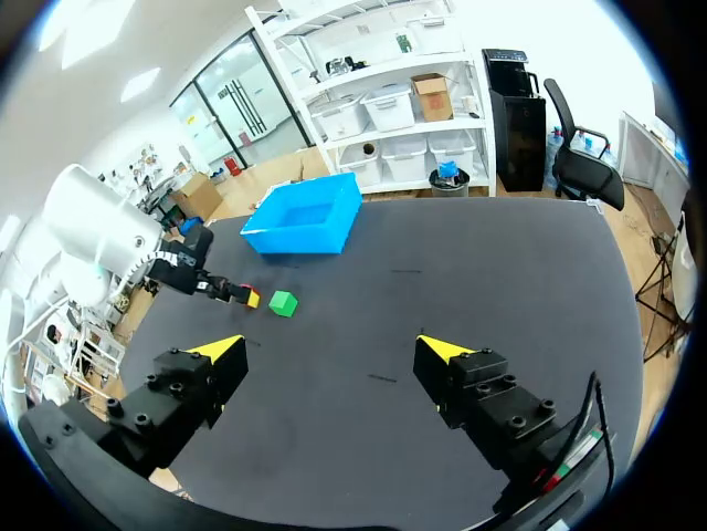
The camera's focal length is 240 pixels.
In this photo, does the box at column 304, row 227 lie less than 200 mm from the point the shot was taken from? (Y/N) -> N.
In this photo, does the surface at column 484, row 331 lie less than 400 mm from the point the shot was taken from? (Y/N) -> Y.
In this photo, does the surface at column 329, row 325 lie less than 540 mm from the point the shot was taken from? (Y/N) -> Y.
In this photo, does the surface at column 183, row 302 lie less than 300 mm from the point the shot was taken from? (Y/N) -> N.
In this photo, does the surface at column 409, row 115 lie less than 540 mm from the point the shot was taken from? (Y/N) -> N.
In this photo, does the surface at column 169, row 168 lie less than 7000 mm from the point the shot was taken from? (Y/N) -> Y.
